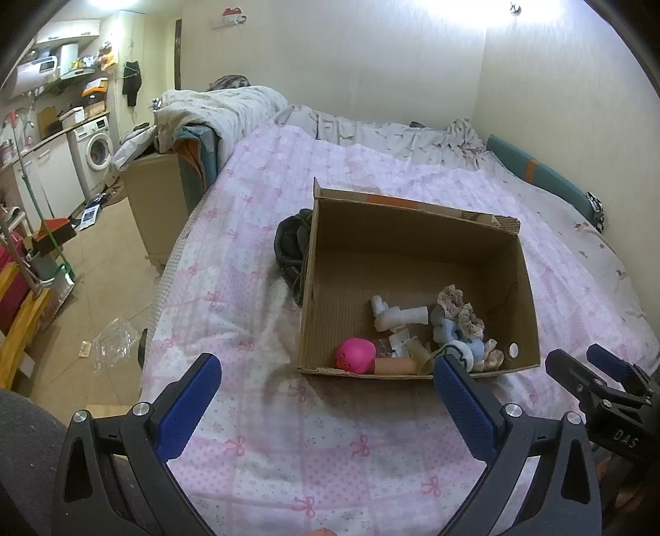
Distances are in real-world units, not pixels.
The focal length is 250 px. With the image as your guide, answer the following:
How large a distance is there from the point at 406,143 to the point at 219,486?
4.494ft

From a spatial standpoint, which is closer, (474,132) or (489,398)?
(489,398)

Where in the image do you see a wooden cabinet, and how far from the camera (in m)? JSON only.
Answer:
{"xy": [153, 206], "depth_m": 0.715}

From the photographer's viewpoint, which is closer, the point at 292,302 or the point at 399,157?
the point at 292,302

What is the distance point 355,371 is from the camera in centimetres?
26.4

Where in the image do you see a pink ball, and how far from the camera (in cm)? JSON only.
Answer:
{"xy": [355, 355], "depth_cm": 26.3}

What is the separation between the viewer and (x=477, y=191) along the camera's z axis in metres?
0.740

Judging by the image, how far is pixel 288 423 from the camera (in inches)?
8.77

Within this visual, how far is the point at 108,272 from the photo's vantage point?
3.180 feet

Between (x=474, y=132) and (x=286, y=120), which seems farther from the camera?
(x=474, y=132)

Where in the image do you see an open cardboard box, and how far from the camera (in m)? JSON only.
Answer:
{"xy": [413, 231], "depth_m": 0.300}

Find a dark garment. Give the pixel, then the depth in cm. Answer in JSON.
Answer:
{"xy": [293, 248], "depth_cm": 37.4}

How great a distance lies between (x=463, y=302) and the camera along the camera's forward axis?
1.095ft

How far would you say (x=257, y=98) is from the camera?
85.0cm

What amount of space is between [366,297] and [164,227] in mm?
817

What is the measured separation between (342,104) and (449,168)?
35.90 inches

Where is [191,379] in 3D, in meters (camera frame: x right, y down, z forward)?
(-0.052, 0.038, 0.082)

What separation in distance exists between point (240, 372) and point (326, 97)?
1.680 meters

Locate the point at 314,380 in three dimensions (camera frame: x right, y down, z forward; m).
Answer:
(-0.014, 0.110, 0.264)

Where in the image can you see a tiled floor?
(107, 264)

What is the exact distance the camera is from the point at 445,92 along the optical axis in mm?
1258

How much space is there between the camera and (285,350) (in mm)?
290
